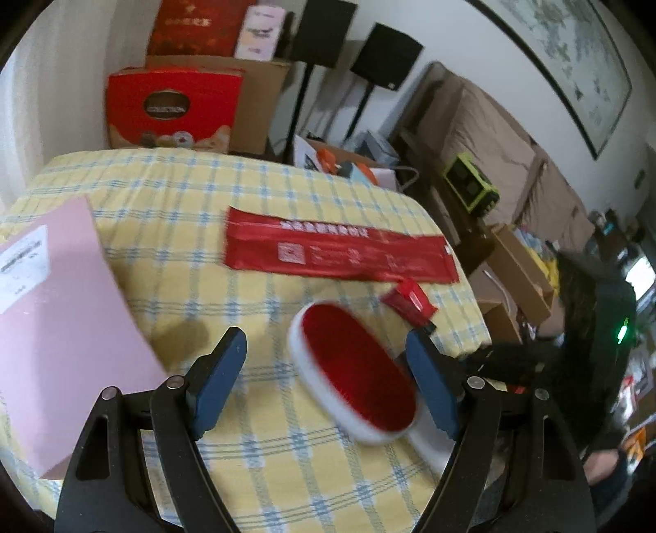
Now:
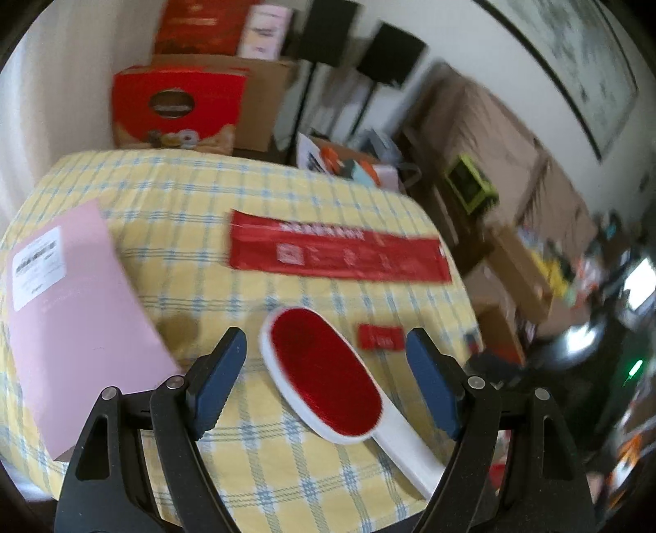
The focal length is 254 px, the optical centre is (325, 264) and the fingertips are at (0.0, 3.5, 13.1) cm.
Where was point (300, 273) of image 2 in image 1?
[302, 273]
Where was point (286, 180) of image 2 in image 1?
[284, 178]
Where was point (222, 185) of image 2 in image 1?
[218, 183]
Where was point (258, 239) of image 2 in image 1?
[256, 238]
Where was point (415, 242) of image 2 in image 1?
[420, 240]
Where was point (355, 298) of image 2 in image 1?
[361, 299]
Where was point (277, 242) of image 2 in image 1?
[278, 241]
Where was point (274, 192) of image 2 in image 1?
[273, 190]
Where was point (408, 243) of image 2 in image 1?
[413, 241]
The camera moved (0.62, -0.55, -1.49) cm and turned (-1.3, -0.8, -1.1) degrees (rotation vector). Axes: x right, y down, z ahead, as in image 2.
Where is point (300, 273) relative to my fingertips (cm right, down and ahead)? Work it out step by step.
Same point in image 1: (302, 273)
Lens distortion: small
Without the rotation = (302, 273) rotated by (1.3, 0.8, 1.1) degrees = (305, 267)
Disparity in y = 267 − 273 = -6 px, too small to triangulate
Depth by eye ≈ 22.1 cm
Right of the camera = (x − centre x) × depth ÷ focal length = (300 − 325) × 22.1 ÷ 254 = -2.2 cm
Down from the camera = (y − centre y) × depth ÷ focal length = (273 − 264) × 22.1 ÷ 254 = 0.8 cm
From the fingertips = (right, down, depth) − fingertips = (-2.2, 0.8, 22.1) − (0.0, 3.5, 13.1) = (-2.2, -2.7, 9.0) cm
Would closing now pinch that exact spot? no
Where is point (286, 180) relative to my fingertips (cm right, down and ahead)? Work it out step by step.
Same point in image 1: (284, 178)
Lens distortion: small
Without the rotation = (284, 178) rotated by (1.3, 0.8, 1.1) degrees = (289, 171)
Disparity in y = 171 − 180 = -9 px, too small to triangulate
Depth by eye ≈ 30.4 cm
Right of the camera ≈ -5.0 cm
Down from the camera ≈ -10.5 cm
From the fingertips = (right, down, depth) − fingertips = (-5.0, -10.5, 30.4) − (0.0, 3.5, 13.1) = (-5.0, -14.0, 17.3) cm
Would closing now pinch that exact spot? no
